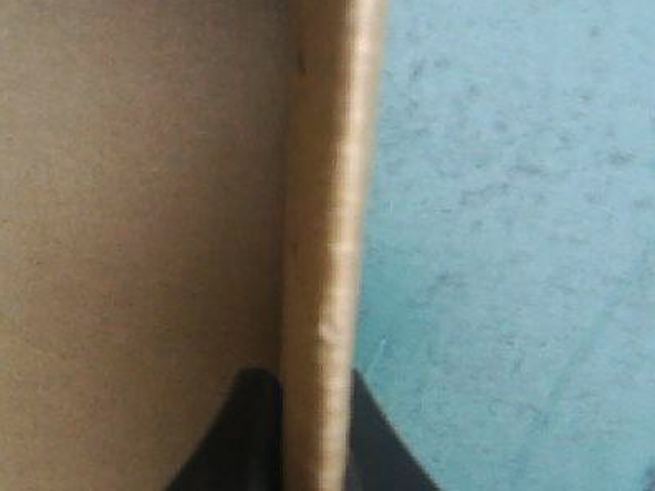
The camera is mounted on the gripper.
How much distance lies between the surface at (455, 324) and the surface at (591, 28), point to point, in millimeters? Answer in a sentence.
The vector from the surface at (455, 324) to the surface at (591, 28) has a length of 70 mm.
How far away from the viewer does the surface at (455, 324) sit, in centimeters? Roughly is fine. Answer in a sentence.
In camera coordinates, the surface at (455, 324) has a depth of 18 cm.
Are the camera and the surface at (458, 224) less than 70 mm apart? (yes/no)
no
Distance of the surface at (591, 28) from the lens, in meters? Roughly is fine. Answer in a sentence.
The camera is separated from the surface at (591, 28) by 0.18 m.
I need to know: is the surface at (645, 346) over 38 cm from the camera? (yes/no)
no
